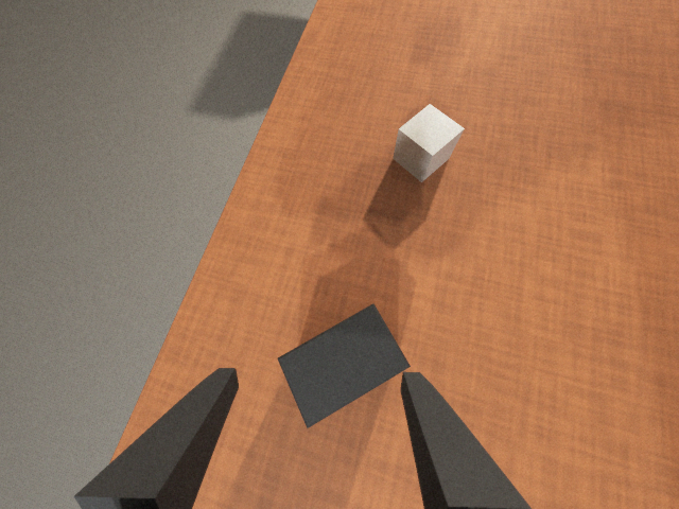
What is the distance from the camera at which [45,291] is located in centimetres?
122.0

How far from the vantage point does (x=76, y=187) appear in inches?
54.78

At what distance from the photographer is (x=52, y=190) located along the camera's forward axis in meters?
1.397

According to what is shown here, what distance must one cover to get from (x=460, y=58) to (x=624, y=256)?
26.1 centimetres

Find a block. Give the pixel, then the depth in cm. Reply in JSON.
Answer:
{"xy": [342, 365], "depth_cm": 15.5}

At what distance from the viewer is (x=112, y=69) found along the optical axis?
1655 millimetres

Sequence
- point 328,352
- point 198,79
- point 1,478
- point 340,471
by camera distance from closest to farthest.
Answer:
point 328,352 < point 340,471 < point 1,478 < point 198,79

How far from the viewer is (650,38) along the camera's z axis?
28.4cm

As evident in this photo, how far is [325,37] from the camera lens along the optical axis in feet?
1.054

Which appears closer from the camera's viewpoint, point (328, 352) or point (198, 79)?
point (328, 352)

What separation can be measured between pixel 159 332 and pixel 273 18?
79.65 inches

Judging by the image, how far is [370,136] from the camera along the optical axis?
0.271 metres

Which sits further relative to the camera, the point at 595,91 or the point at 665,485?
the point at 595,91

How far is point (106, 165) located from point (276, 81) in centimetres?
107.2

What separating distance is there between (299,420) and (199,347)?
0.339 feet

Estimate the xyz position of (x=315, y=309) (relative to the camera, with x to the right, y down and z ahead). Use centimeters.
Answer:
(-2.1, 4.7, 22.1)

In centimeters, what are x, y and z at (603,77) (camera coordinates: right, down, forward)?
(28.2, -18.9, 27.3)

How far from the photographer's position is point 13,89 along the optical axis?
166.6cm
